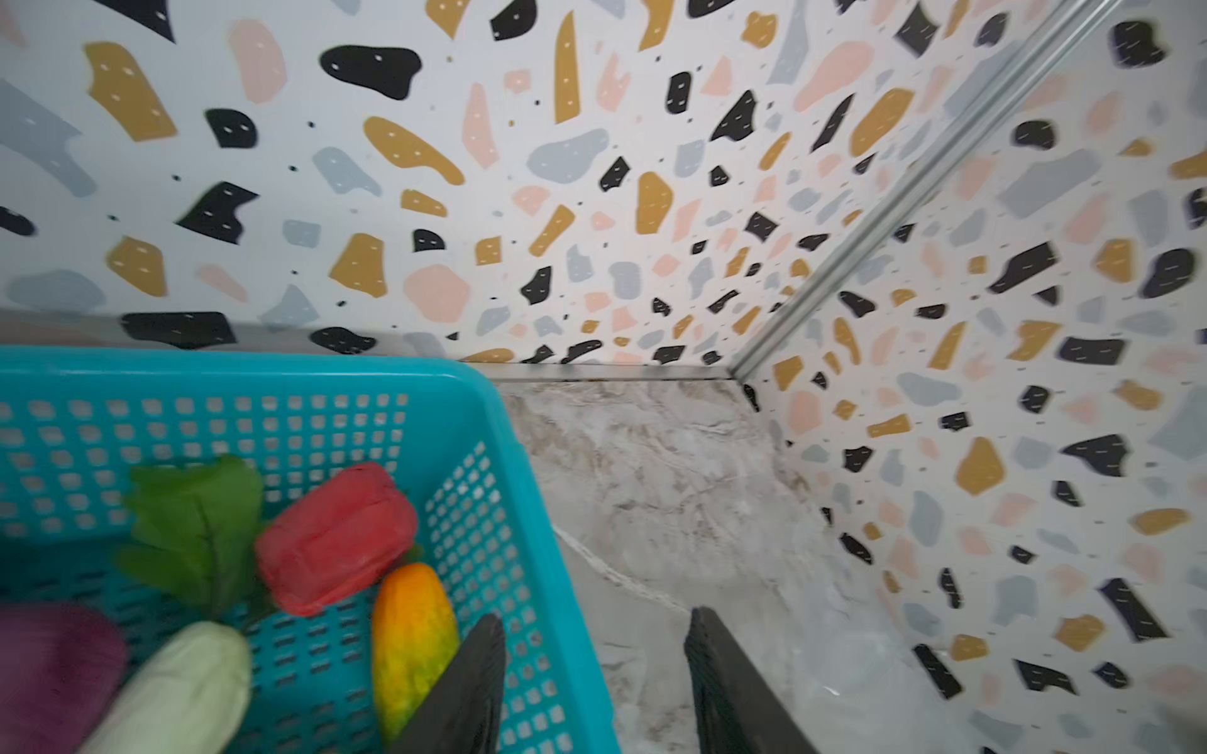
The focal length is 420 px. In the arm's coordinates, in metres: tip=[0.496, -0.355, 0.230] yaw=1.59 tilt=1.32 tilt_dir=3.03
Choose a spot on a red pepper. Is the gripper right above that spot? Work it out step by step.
Red pepper: pixel (341, 535)
Going straight down, the gripper lands: below the image
Offset right in the image ≈ -0.070 m
Offset up in the image ≈ 0.082 m
Image right, in the arm's axes = (cos(yaw), sin(yaw)) = (cos(1.59), sin(1.59)) = (-0.019, 1.000)
Image up, in the arm's axes = (-sin(yaw), cos(yaw)) = (-1.000, -0.019)
Move = offset right * image right + offset up * image up = -0.070 * (-0.019, 1.000) + 0.082 * (-1.000, -0.019) = (-0.081, -0.072) m
Target = tip + move = (0.496, -0.355) + (-0.081, -0.072) = (0.415, -0.427) m
Length of the move = sqrt((-0.081)^2 + (-0.072)^2) = 0.108 m
Lined up (within 0.02 m)? 0.108 >= 0.02, so no
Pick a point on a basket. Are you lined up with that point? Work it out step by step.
Basket: pixel (102, 412)
Going straight down, the gripper lands: below the image
Offset right in the image ≈ -0.177 m
Offset up in the image ≈ 0.100 m
Image right, in the arm's axes = (cos(yaw), sin(yaw)) = (cos(1.59), sin(1.59)) = (-0.019, 1.000)
Image up, in the arm's axes = (-sin(yaw), cos(yaw)) = (-1.000, -0.019)
Move = offset right * image right + offset up * image up = -0.177 * (-0.019, 1.000) + 0.100 * (-1.000, -0.019) = (-0.097, -0.179) m
Target = tip + move = (0.496, -0.355) + (-0.097, -0.179) = (0.399, -0.534) m
Length of the move = sqrt((-0.097)^2 + (-0.179)^2) = 0.204 m
Lined up (within 0.02 m)? 0.204 >= 0.02, so no
